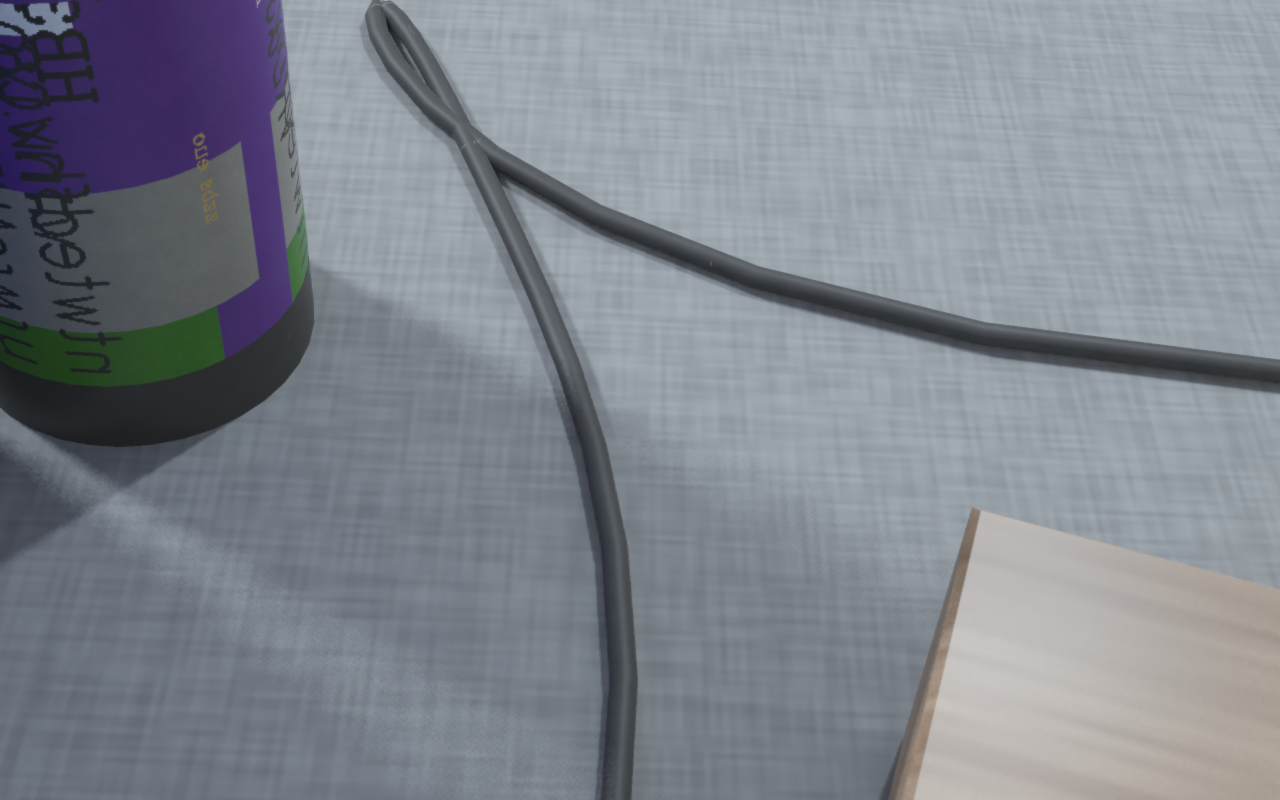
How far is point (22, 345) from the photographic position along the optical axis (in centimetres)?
28.6

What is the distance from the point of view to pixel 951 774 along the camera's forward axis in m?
0.20

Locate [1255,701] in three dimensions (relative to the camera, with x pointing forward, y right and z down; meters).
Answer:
(0.211, 0.073, 0.036)

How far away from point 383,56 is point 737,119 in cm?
7.6

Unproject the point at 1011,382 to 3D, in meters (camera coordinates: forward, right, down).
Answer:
(0.323, 0.068, -0.003)

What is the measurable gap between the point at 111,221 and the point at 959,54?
0.670ft

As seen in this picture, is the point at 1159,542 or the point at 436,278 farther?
the point at 436,278

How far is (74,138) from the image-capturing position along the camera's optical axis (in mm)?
253

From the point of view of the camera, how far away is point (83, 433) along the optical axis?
29.9cm

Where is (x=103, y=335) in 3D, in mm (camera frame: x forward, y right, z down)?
(282, -86, -10)

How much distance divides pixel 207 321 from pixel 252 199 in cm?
2.2

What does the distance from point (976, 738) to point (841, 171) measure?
0.590 feet

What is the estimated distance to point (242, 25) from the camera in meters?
0.26

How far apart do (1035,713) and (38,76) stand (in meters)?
0.16

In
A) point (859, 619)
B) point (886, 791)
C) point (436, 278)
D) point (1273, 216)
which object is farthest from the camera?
point (1273, 216)

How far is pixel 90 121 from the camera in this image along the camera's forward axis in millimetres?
252

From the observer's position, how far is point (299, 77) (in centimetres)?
37.4

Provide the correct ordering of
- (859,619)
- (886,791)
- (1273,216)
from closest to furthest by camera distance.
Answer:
1. (886,791)
2. (859,619)
3. (1273,216)

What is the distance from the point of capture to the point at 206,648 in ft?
0.90

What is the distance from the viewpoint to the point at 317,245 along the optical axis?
33.8cm

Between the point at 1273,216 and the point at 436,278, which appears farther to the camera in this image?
the point at 1273,216

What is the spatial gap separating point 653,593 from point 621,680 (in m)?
0.02

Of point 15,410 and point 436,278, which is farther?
point 436,278
